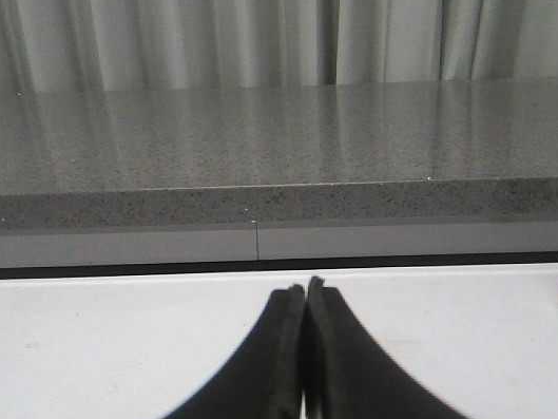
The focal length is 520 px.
pixel (1, 188) depth estimate: 22 in
pixel (113, 4) depth estimate: 41 in
pixel (175, 192) depth estimate: 20 in
pixel (64, 13) depth estimate: 43 in
